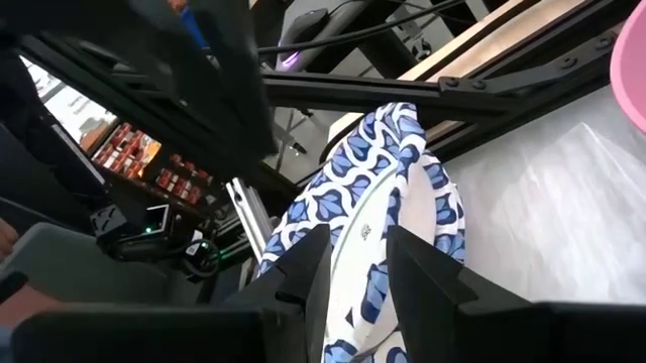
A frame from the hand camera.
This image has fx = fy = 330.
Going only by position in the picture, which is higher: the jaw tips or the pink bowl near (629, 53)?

the pink bowl near (629, 53)

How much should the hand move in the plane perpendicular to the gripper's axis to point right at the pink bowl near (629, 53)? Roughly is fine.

right 13 cm, up 6 cm

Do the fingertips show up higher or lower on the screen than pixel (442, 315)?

higher

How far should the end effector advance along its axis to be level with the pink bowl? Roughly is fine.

7 cm

